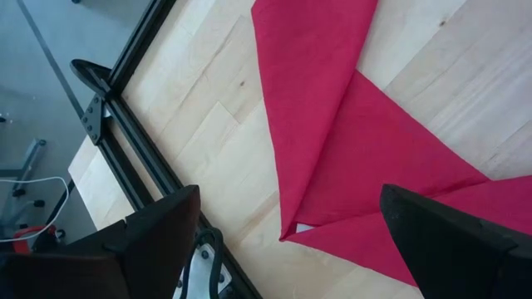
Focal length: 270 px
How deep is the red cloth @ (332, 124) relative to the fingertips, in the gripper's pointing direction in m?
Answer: 0.150
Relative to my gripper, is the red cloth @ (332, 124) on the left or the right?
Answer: right
